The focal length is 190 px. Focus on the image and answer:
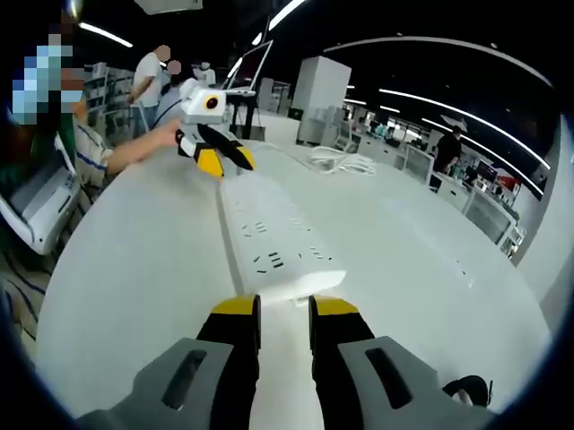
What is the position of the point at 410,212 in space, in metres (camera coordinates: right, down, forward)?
(0.320, -0.004, 0.410)

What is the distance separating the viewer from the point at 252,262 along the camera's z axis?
0.516 feet

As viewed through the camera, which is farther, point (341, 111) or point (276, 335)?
point (341, 111)

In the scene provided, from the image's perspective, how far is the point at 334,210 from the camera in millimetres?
332

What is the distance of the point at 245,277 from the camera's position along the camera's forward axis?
5.98 inches

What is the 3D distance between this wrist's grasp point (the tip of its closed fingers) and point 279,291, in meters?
0.019

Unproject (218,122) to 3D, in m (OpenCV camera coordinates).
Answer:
(-0.110, -0.152, 0.274)

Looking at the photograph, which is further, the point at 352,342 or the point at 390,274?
the point at 390,274

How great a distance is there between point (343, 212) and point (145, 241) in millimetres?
307

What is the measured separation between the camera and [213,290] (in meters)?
0.150

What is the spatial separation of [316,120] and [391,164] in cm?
258.7

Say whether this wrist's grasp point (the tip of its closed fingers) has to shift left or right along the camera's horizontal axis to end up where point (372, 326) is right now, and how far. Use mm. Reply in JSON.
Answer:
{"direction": "right", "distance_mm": 75}

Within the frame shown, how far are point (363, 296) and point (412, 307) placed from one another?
0.073 metres

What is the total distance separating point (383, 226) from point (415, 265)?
4.07 inches

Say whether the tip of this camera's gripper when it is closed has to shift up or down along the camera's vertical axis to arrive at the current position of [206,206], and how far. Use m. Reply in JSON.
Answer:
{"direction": "up", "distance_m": 0.066}

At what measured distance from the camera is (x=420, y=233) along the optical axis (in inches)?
12.96

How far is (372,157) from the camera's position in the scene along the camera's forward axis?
2.573 metres

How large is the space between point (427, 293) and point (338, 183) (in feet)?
1.062

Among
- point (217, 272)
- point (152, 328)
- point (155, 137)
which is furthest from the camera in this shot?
point (155, 137)

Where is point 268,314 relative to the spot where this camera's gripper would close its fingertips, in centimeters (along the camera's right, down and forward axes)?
(-2.5, 3.0, 1.7)

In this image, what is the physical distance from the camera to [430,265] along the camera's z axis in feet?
0.800

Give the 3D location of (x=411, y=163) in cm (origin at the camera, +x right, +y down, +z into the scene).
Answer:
(153.7, -62.0, 188.8)

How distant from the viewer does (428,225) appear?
374mm

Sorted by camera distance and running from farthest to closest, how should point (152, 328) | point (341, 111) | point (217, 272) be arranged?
point (341, 111)
point (217, 272)
point (152, 328)

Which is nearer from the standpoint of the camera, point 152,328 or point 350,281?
point 152,328

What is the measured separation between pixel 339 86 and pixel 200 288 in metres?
5.144

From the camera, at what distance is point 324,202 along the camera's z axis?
0.352 m
